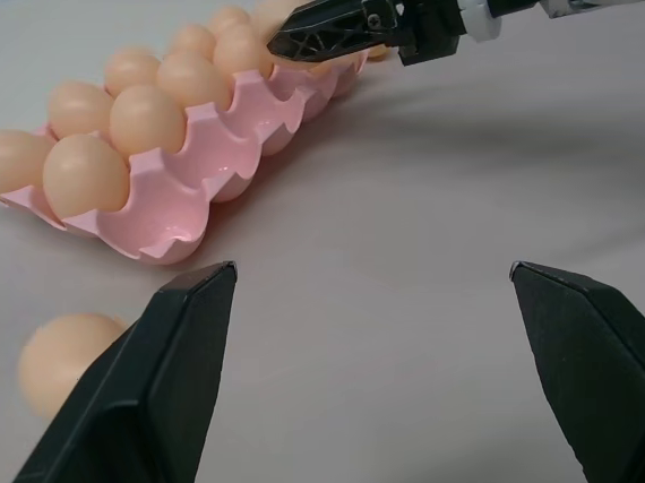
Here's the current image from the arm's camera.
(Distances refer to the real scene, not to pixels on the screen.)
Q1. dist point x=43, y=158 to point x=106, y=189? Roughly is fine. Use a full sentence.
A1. The direct distance between point x=43, y=158 and point x=106, y=189 works out to 47 mm.

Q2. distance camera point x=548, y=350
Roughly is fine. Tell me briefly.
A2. Point x=548, y=350 appears at a camera distance of 87 mm.

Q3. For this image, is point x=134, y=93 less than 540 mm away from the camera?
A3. Yes

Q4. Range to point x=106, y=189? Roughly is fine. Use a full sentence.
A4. The distance from the camera to point x=106, y=189 comes out to 214 mm.

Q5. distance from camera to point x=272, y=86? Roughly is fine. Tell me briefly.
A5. The distance from the camera to point x=272, y=86 is 278 mm.

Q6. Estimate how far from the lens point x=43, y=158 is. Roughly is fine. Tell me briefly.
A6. Point x=43, y=158 sits 230 mm from the camera.

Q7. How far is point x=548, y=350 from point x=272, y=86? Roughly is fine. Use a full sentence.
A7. Measured in 3D, the distance from point x=548, y=350 to point x=272, y=86 is 236 mm.

